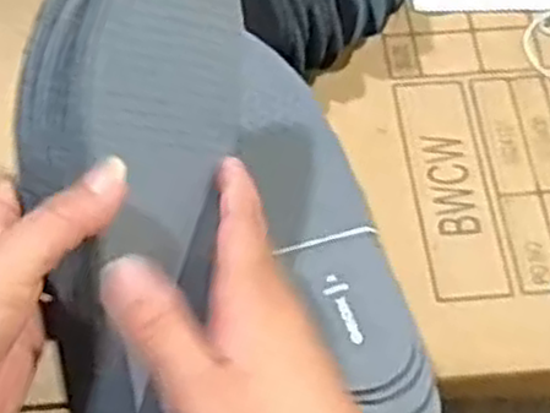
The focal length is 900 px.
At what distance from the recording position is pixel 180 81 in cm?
37.4

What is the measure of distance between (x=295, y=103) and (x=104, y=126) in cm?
15.9

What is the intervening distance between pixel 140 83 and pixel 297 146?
136 millimetres

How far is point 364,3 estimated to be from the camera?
0.52m

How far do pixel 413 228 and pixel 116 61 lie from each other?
23.6 cm

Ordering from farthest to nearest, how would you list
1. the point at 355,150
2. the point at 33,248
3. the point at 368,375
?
the point at 355,150
the point at 368,375
the point at 33,248

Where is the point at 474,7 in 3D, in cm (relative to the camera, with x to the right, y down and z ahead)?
(12.9, -12.9, 59.1)

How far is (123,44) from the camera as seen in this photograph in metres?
0.35

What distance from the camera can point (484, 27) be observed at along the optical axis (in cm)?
58.2

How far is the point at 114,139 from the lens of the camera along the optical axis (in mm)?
354

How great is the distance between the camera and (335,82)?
56.0 centimetres

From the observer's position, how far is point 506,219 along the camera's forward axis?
53.7 centimetres

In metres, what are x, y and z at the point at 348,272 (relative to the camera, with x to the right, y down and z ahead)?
(0.036, 0.032, 0.459)

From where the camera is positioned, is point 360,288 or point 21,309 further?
point 360,288

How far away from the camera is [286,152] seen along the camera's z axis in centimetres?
47.6

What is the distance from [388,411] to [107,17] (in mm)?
226

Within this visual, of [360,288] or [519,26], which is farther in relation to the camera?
[519,26]

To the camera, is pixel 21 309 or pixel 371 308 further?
pixel 371 308

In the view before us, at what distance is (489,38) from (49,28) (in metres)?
0.32

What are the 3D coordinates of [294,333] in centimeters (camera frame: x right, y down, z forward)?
(0.6, 4.5, 32.5)

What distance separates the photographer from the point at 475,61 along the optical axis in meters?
0.57

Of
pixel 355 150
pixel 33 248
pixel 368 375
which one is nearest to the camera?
pixel 33 248
